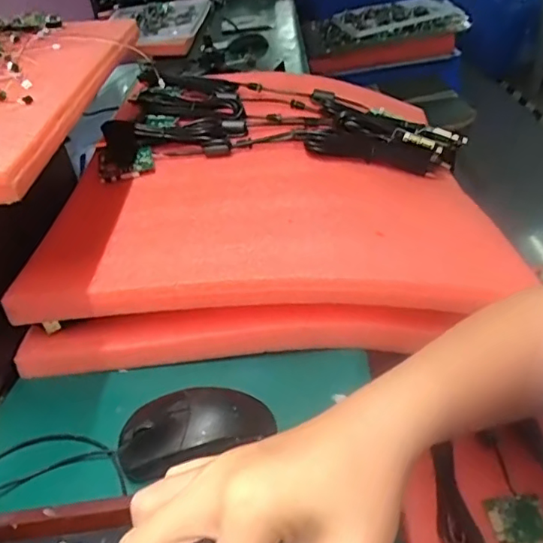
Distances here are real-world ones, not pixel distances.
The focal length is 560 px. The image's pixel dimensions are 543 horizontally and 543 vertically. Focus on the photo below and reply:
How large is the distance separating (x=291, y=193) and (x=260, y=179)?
46 mm

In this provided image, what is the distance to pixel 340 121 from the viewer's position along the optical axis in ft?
2.099

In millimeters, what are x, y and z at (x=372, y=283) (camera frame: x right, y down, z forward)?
(78, 9, 430)

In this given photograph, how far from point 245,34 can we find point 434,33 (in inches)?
28.28

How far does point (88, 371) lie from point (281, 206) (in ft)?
0.740

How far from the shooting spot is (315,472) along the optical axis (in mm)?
221

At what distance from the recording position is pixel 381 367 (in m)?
0.476

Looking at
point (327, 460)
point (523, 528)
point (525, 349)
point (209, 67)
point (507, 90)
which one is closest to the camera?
point (327, 460)

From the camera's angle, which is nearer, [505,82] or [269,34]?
[269,34]

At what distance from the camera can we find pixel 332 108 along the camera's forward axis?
68.2cm

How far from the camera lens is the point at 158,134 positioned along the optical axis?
0.629 meters

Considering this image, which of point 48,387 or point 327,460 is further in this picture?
point 48,387

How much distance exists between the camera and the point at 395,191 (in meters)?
0.569

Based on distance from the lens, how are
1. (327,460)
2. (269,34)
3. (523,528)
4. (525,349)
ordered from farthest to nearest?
1. (269,34)
2. (523,528)
3. (525,349)
4. (327,460)

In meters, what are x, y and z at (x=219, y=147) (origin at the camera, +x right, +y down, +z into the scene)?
(-0.057, -0.137, 0.616)

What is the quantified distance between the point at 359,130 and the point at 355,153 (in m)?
0.041

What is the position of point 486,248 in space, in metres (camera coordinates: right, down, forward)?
(0.192, -0.021, 0.494)

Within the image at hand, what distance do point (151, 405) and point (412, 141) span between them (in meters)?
0.399

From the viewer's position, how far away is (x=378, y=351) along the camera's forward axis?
1.543 feet

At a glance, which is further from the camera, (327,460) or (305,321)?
(305,321)

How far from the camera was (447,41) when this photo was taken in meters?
1.702

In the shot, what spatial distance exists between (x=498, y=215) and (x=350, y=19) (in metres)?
1.057

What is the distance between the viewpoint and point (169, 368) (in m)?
0.473
